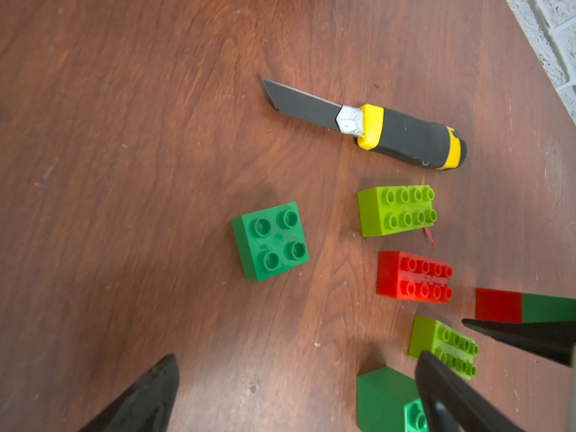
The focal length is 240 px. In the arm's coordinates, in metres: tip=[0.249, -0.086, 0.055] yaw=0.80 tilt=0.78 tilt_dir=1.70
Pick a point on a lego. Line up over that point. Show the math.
Lego: pixel (270, 237)
Where the gripper would land: (257, 329)
Error right in the picture ≈ -0.002 m
Error up in the picture ≈ 0.047 m
Picture right, in the arm's axes = (cos(yaw), sin(yaw)) = (cos(0.80), sin(0.80)) = (0.697, 0.717)
Picture up, in the arm's axes = (-sin(yaw), cos(yaw)) = (-0.717, 0.697)
Move = error right · picture right + error up · picture up = -0.002 · (0.697, 0.717) + 0.047 · (-0.717, 0.697) = (-0.035, 0.031) m
Target = tip + move = (0.249, -0.086) + (-0.035, 0.031) = (0.214, -0.055) m
Length of the move = √((-0.035)² + 0.031²) = 0.047 m
Lined up before the move (within 0.02 m)? 0.047 ≥ 0.02, so no
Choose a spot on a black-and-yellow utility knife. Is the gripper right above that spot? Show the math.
Black-and-yellow utility knife: pixel (426, 144)
Where the gripper would land: (257, 329)
Error right in the picture ≈ 0.140 m
Error up in the picture ≈ 0.123 m
Picture right, in the arm's axes = (cos(yaw), sin(yaw)) = (cos(0.80), sin(0.80)) = (0.697, 0.717)
Picture up, in the arm's axes = (-sin(yaw), cos(yaw)) = (-0.717, 0.697)
Move = error right · picture right + error up · picture up = 0.140 · (0.697, 0.717) + 0.123 · (-0.717, 0.697) = (0.009, 0.186) m
Target = tip + move = (0.249, -0.086) + (0.009, 0.186) = (0.258, 0.100) m
Length of the move = √(0.009² + 0.186²) = 0.186 m
Lined up (within 0.02 m)? 0.186 ≥ 0.02, so no
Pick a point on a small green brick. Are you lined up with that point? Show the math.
Small green brick: pixel (395, 207)
Where the gripper would land: (257, 329)
Error right in the picture ≈ 0.094 m
Error up in the picture ≈ 0.069 m
Picture right, in the arm's axes = (cos(yaw), sin(yaw)) = (cos(0.80), sin(0.80)) = (0.697, 0.717)
Picture up, in the arm's axes = (-sin(yaw), cos(yaw)) = (-0.717, 0.697)
Move = error right · picture right + error up · picture up = 0.094 · (0.697, 0.717) + 0.069 · (-0.717, 0.697) = (0.016, 0.115) m
Target = tip + move = (0.249, -0.086) + (0.016, 0.115) = (0.265, 0.029) m
Length of the move = √(0.016² + 0.115²) = 0.116 m
Lined up (within 0.02 m)? 0.116 ≥ 0.02, so no
